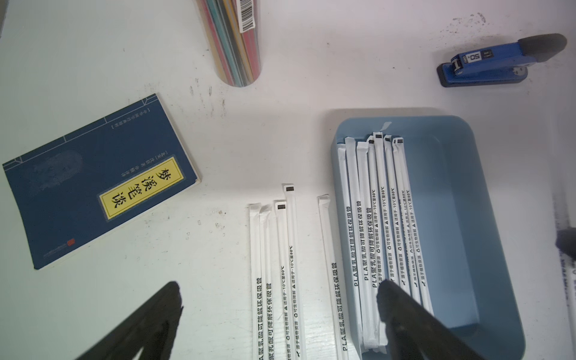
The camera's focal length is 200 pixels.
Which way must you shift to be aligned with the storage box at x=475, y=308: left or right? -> right
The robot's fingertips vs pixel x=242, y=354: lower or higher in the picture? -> higher
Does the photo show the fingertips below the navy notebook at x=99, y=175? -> yes
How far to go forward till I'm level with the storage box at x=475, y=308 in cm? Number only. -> 9.4
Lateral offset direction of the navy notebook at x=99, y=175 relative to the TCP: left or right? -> left
